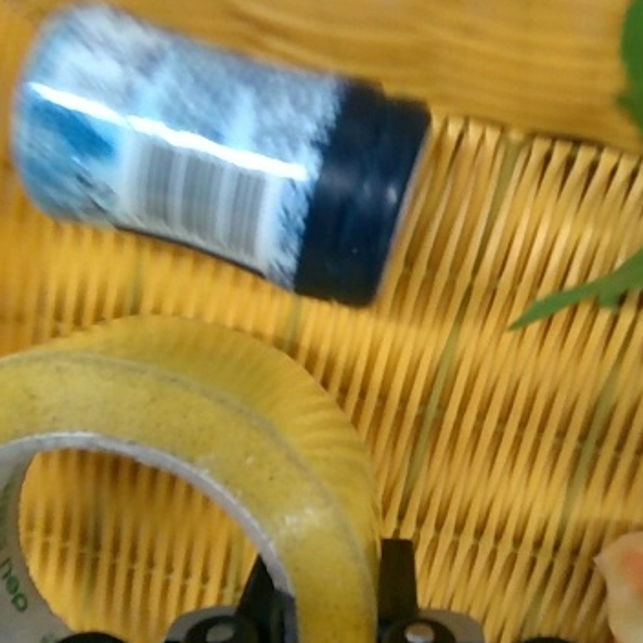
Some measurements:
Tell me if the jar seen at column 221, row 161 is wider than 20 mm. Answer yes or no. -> Yes.
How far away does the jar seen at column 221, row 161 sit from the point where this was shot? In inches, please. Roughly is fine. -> Around 5 in.
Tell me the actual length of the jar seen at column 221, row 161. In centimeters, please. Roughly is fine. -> I'd put the jar seen at column 221, row 161 at 8 cm.
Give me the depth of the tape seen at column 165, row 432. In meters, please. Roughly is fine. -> Somewhere near 0.12 m.
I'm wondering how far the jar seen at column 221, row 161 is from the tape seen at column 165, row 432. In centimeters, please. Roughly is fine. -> Around 5 cm, point to point.
